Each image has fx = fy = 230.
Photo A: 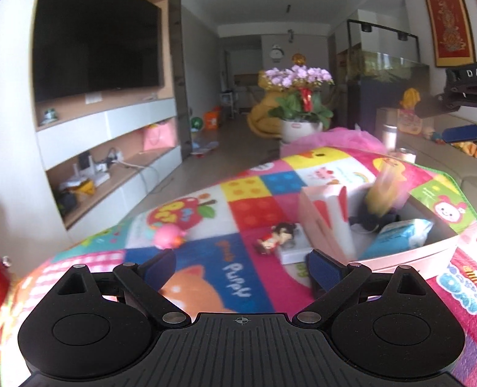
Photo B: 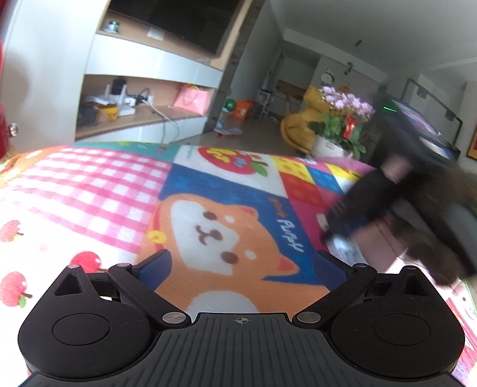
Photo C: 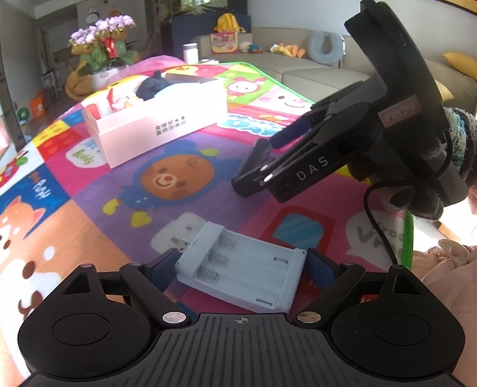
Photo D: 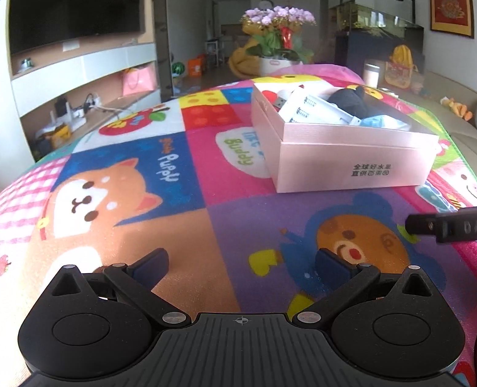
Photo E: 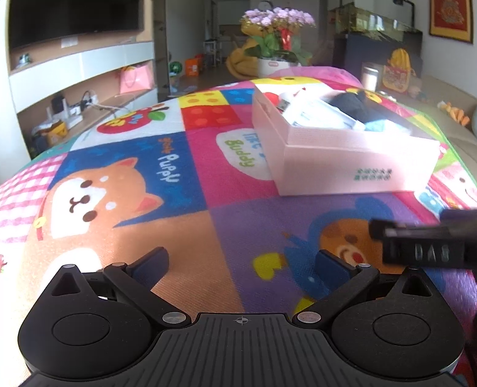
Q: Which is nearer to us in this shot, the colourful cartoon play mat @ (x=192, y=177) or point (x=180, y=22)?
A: colourful cartoon play mat @ (x=192, y=177)
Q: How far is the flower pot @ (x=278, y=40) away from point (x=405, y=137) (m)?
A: 1.174
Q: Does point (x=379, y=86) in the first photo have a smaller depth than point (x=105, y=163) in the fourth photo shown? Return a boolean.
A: False
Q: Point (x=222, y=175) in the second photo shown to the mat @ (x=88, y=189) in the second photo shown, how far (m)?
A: 0.211
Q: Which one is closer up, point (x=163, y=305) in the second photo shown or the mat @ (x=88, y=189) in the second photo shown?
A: point (x=163, y=305) in the second photo shown
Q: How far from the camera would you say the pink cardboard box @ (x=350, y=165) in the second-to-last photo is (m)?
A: 0.195
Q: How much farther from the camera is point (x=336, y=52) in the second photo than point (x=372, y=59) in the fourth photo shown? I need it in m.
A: 2.766
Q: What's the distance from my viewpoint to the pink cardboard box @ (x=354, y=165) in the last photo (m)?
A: 0.193
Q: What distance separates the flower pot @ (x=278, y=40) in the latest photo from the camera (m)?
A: 1.047
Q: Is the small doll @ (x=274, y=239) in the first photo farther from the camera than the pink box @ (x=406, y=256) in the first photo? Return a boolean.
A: True
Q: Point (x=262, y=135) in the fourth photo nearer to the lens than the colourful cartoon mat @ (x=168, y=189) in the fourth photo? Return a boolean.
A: False
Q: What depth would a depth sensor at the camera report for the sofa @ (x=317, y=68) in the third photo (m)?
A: 1.318
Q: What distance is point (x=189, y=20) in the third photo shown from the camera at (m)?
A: 1.817
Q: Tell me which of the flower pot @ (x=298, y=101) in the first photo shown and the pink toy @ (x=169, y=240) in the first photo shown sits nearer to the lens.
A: pink toy
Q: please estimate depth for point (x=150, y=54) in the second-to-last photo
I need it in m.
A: 1.853
